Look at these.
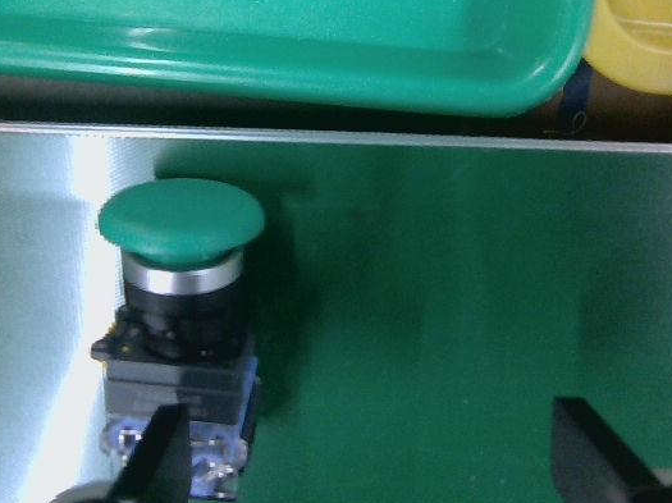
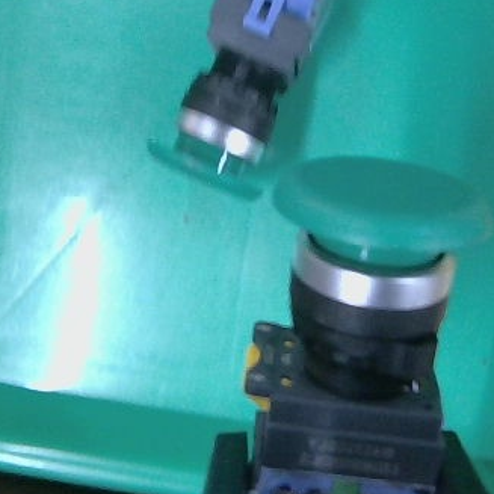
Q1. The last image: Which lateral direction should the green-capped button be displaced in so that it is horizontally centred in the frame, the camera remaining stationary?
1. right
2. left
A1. 2.

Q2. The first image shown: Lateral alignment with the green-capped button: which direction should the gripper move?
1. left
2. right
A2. 1.

